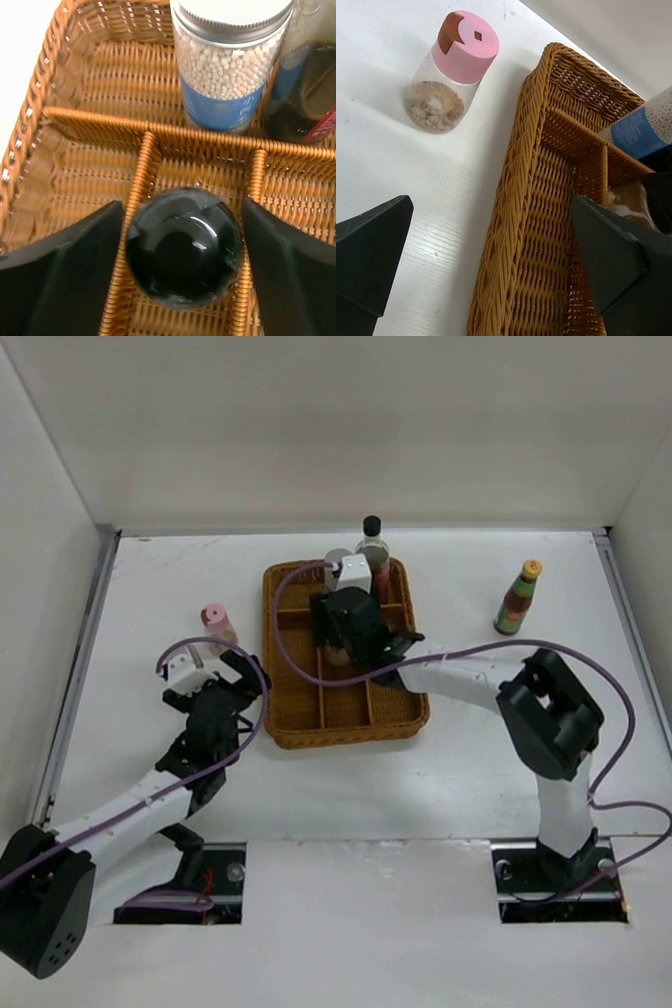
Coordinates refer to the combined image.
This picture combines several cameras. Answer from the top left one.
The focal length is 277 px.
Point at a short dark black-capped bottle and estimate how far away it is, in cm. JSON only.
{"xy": [183, 242], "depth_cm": 10.3}
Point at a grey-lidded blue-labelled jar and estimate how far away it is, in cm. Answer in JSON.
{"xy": [228, 66], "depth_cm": 13.6}
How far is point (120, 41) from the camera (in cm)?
28.1
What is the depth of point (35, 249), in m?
0.082
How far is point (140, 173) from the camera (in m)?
0.198
